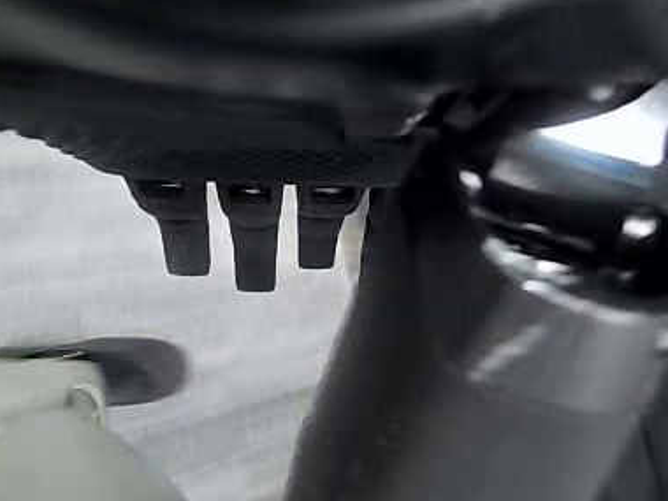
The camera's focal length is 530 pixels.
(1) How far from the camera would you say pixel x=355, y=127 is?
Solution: approx. 2.5 inches
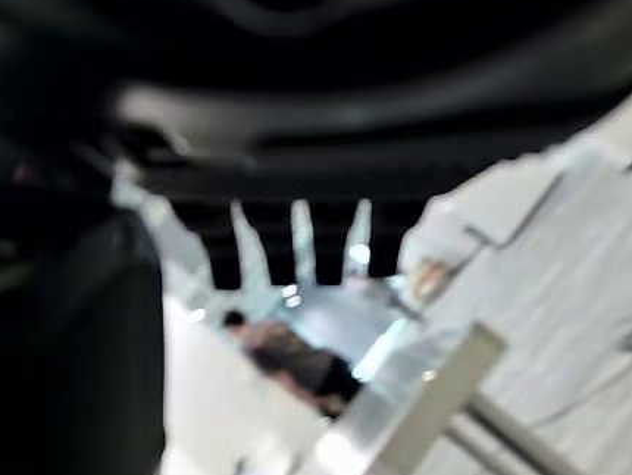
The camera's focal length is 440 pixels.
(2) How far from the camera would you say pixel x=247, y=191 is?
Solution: approx. 2.7 inches
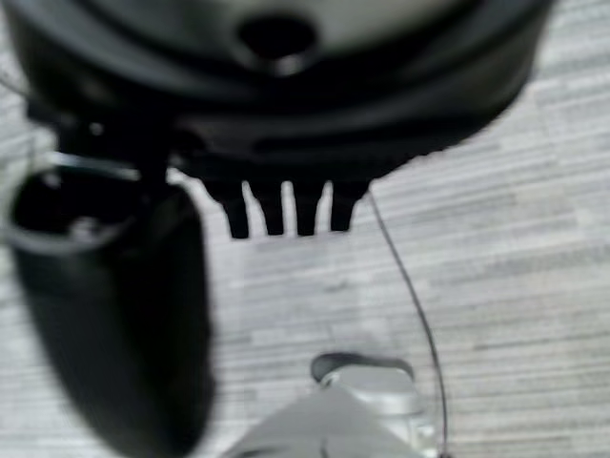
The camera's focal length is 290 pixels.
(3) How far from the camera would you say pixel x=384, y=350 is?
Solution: approx. 21.2 inches
